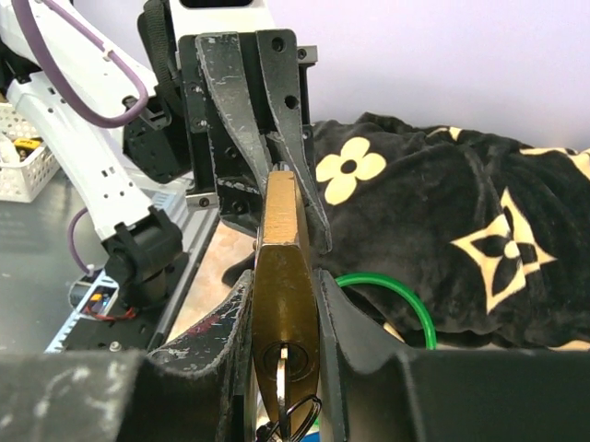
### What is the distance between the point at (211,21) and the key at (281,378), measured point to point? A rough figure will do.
8 inches or so.

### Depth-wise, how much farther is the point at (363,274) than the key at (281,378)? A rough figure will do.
I'd say 17 inches.

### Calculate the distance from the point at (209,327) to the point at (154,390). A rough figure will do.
~2 inches

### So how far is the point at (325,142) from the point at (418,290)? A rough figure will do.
About 10 inches.

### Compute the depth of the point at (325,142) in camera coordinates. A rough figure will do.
It's 24 inches away.

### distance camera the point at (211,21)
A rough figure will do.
That's 9 inches.

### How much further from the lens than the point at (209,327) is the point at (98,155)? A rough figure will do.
Roughly 15 inches.

